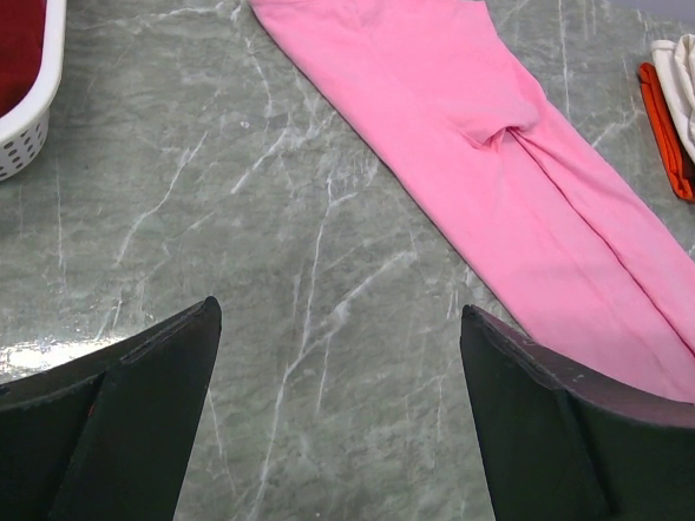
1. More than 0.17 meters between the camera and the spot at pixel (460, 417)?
yes
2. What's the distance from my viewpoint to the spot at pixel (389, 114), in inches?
17.6 inches
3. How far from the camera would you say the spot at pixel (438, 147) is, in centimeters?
45.4 centimeters
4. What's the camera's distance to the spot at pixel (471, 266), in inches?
17.0 inches
